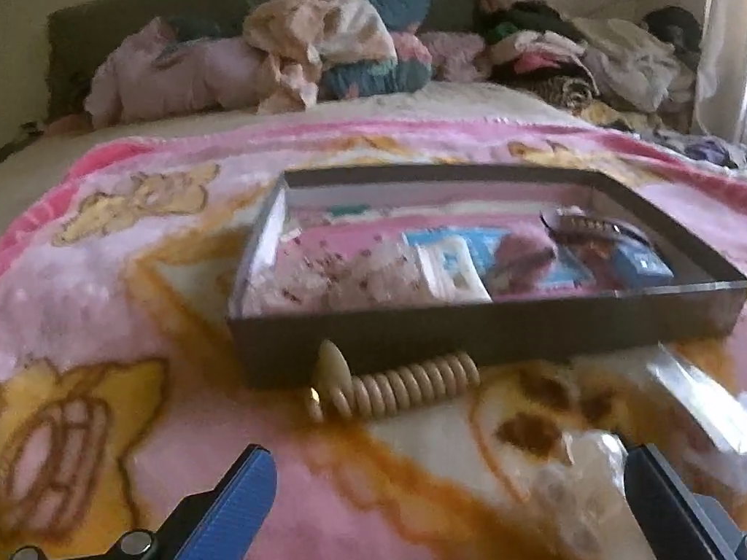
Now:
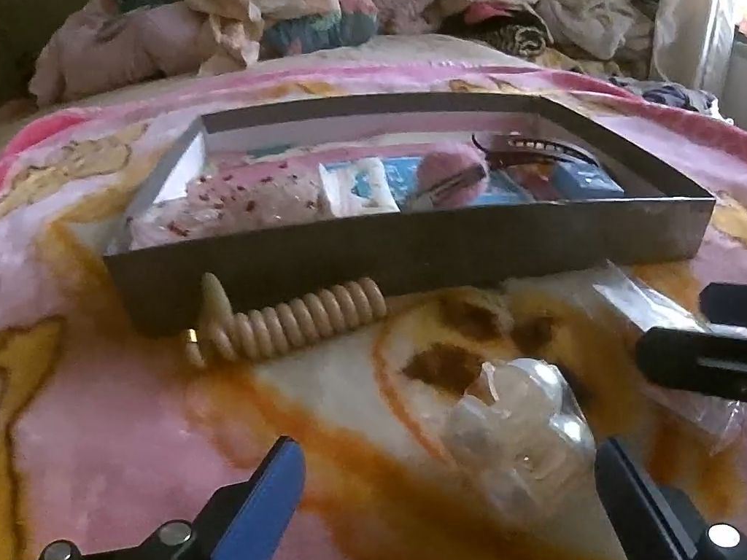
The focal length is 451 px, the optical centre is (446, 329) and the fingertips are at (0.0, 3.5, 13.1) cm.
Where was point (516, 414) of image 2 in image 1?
[587, 474]
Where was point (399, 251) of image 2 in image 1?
[488, 329]
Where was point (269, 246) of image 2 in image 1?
[381, 320]
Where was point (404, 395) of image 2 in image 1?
[497, 454]
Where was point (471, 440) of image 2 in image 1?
[553, 493]
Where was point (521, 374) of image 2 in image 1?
[592, 443]
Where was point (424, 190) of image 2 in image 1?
[502, 268]
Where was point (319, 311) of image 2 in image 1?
[424, 380]
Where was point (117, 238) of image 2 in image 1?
[233, 299]
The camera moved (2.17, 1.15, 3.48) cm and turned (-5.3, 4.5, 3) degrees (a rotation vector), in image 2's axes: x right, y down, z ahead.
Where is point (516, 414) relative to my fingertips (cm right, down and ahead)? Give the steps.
Match in image 1: (587, 474)
Lens distortion: too large to triangulate
Depth by eye ≈ 10.8 cm
Right of the camera = (x - centre x) × depth / focal length = (516 - 446) × 10.8 / 451 = 1.7 cm
Down from the camera = (y - centre y) × depth / focal length = (414 - 329) × 10.8 / 451 = 2.0 cm
From the fingertips = (right, down, depth) - fingertips = (1.7, 2.0, 10.8) - (0.0, 3.5, 13.1) = (1.7, -1.5, -2.3) cm
Between the fingers? no
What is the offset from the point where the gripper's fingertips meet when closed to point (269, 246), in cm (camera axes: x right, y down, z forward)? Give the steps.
Match in image 1: (381, 320)
Lens distortion: too large to triangulate
Depth by eye ≈ 15.3 cm
Right of the camera ≈ -6.4 cm
Down from the camera ≈ -3.0 cm
From the fingertips = (right, down, depth) - fingertips = (-6.4, -3.0, 15.3) - (0.0, 3.5, 13.1) = (-6.4, -6.5, 2.2) cm
Between the fingers? no
